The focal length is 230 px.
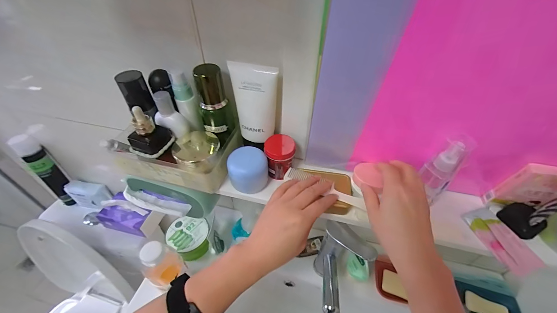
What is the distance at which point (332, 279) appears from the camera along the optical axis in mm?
437

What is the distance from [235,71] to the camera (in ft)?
1.105

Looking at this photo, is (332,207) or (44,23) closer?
(332,207)

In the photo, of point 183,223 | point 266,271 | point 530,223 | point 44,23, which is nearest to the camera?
point 266,271

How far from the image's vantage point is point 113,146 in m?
0.348

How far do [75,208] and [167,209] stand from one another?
1.997 feet

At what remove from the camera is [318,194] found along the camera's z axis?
0.330m

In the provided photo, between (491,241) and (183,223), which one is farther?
(183,223)

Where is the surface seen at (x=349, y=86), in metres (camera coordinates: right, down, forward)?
(0.084, -0.083, 0.276)

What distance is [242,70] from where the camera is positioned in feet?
1.095

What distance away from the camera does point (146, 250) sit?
1.337 feet

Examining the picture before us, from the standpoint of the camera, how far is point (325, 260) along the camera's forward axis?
486 millimetres

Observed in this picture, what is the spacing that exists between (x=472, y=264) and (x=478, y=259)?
0.018m

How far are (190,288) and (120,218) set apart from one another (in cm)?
56.1

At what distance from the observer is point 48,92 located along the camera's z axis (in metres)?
0.892

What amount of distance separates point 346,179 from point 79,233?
2.857ft

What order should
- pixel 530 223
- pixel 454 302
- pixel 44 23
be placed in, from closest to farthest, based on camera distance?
pixel 454 302 → pixel 530 223 → pixel 44 23

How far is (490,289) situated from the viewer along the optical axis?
0.484 m

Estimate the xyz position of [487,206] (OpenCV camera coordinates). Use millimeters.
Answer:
(327, 79, 365)

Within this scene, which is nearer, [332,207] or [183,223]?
[332,207]

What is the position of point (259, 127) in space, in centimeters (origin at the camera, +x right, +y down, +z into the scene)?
(-3.1, -4.7, 38.6)

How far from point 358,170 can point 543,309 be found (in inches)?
18.75

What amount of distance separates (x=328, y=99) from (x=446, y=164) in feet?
0.577
